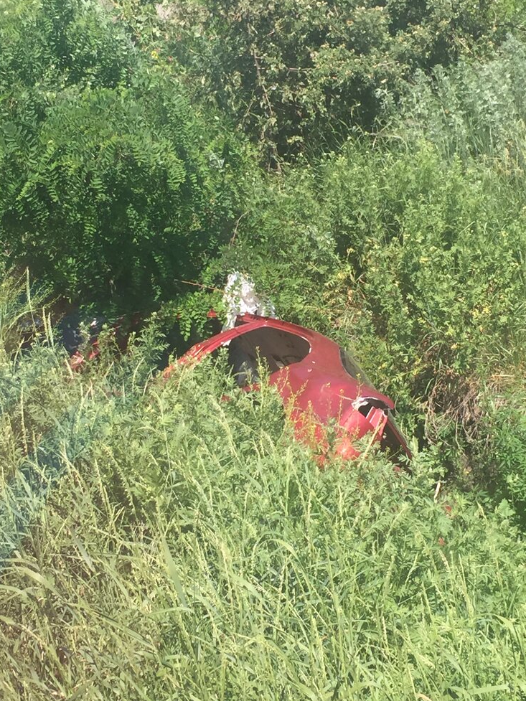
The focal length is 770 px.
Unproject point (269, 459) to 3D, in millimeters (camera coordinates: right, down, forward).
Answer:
(27, 460, 3259)

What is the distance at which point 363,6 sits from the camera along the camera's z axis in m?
7.34

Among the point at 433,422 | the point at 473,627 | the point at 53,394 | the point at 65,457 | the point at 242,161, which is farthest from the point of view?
the point at 242,161

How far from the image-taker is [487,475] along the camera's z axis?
4.61m

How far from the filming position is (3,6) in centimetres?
1058

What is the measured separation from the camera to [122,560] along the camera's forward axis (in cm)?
290

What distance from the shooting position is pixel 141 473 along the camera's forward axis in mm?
3097

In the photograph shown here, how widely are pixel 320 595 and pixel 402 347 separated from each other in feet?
8.87

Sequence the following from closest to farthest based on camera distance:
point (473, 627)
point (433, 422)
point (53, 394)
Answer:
point (473, 627)
point (53, 394)
point (433, 422)

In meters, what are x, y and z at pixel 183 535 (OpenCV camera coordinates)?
(-0.29, 0.67, 2.82)

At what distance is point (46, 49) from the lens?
5.66 meters

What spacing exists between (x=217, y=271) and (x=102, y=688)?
342cm

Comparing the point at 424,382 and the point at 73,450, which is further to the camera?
the point at 424,382

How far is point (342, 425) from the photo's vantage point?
4.13 meters

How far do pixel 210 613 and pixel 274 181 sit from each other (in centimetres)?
508

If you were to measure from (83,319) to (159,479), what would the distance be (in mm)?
2472

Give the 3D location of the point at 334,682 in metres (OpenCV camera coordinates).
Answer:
(0.21, 0.97, 2.25)

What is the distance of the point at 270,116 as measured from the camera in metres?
7.30

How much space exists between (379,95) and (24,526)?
17.4 feet

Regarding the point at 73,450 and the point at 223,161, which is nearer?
the point at 73,450

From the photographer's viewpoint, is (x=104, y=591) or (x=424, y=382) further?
(x=424, y=382)

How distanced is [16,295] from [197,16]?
12.6ft

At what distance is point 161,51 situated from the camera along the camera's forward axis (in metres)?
8.30
